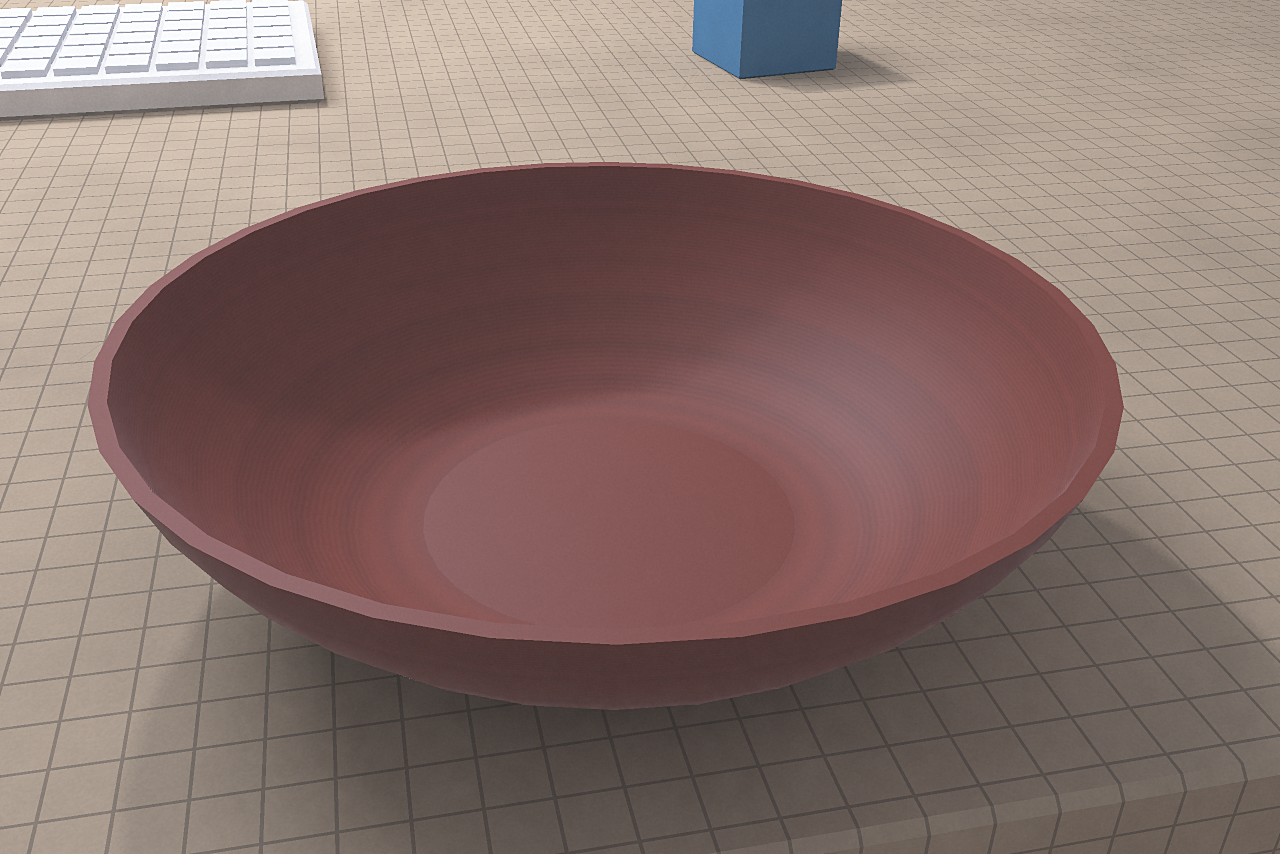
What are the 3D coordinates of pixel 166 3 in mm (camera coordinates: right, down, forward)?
(-250, -223, 669)

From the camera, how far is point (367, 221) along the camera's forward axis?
29.8 centimetres

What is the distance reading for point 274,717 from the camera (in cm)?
21.6

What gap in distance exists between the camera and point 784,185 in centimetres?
30.9

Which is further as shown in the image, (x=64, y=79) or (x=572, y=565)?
(x=64, y=79)

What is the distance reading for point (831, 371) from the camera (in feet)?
0.965

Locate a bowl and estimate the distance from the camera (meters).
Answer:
[605, 426], 0.293 meters

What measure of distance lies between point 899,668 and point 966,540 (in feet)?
0.086

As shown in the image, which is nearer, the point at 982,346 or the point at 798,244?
the point at 982,346

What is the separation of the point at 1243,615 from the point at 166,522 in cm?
19.5

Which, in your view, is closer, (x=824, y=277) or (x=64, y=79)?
(x=824, y=277)

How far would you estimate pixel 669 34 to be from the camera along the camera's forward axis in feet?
2.069

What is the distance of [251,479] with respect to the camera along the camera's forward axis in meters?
0.245

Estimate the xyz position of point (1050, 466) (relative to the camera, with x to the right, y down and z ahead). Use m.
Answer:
(0.073, 0.007, 0.225)

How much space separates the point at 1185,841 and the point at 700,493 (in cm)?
11.2

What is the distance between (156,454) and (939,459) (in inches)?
5.93

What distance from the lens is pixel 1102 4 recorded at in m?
0.707

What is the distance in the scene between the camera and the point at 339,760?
0.680 feet
